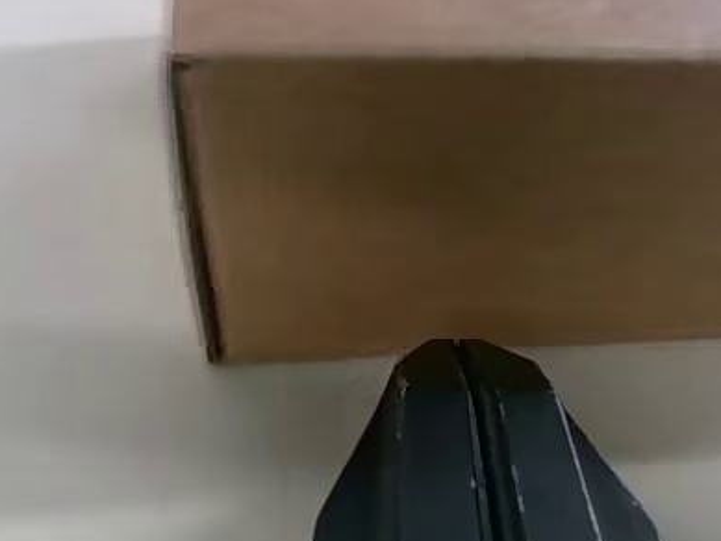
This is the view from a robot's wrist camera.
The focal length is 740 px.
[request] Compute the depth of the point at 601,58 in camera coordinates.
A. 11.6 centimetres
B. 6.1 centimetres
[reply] B
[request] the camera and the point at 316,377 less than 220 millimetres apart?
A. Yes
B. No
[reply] A
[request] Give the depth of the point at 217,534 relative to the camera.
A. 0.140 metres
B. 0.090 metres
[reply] B
